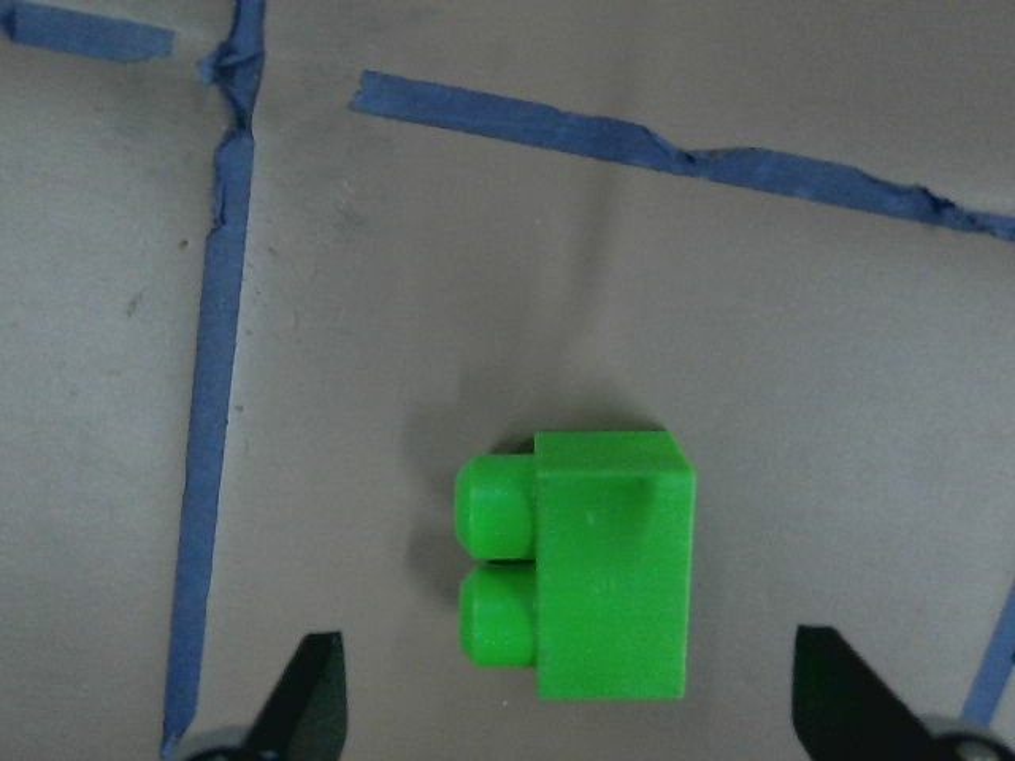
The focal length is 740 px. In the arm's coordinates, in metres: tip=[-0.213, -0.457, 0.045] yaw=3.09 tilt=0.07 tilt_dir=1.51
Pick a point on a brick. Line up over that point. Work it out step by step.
Brick: pixel (611, 571)
Where the gripper would land: (559, 601)
Error right in the image ≈ 0.013 m
Error up in the image ≈ 0.008 m
Image right, in the arm's axes = (cos(yaw), sin(yaw)) = (cos(3.09), sin(3.09)) = (-0.999, 0.052)
Image up, in the arm's axes = (-sin(yaw), cos(yaw)) = (-0.052, -0.999)
Move = error right × image right + error up × image up = 0.013 × (-0.999, 0.052) + 0.008 × (-0.052, -0.999) = (-0.013, -0.007) m
Goal = tip + move = (-0.213, -0.457) + (-0.013, -0.007) = (-0.226, -0.464) m
Distance to move = √((-0.013)² + (-0.007)²) = 0.015 m
Already lined up (within 0.02 m)? 0.015 < 0.02, so yes
